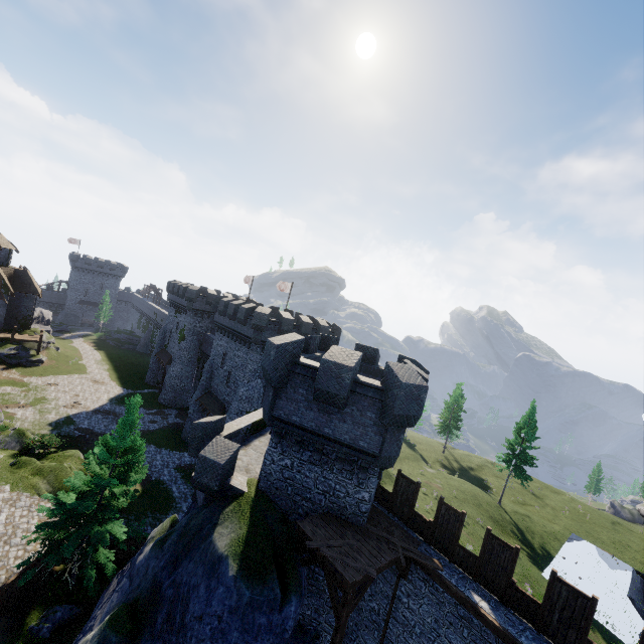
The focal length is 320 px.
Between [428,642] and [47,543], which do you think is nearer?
[428,642]

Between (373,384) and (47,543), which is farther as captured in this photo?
(47,543)

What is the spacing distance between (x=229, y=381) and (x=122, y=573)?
774 inches

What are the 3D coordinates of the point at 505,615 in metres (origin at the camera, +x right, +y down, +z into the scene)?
(6.03, 9.63, 10.57)

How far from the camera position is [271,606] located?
35.7 feet

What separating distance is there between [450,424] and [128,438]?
2468 inches

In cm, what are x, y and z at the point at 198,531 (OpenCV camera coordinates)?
(-521, 887, 1362)

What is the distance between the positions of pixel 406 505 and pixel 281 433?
6.37m

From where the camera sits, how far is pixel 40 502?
2109cm

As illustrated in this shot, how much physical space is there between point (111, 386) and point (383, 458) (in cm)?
4787

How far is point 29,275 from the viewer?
1953 inches

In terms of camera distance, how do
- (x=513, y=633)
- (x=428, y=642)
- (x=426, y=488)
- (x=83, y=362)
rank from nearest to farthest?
(x=513, y=633) < (x=428, y=642) < (x=426, y=488) < (x=83, y=362)

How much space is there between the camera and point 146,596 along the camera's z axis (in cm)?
1297

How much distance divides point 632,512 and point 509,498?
4943 centimetres

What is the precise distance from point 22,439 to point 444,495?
148ft

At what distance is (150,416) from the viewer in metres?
41.5

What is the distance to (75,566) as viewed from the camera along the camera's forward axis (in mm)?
17797

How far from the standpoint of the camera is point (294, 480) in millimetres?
14062

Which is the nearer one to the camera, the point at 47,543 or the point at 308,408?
the point at 308,408

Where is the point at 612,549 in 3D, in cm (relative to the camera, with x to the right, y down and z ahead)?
(3801, 2984, 4216)

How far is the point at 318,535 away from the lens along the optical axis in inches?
471

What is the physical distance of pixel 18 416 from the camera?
33.2 m

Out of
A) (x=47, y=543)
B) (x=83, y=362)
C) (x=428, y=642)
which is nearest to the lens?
(x=428, y=642)
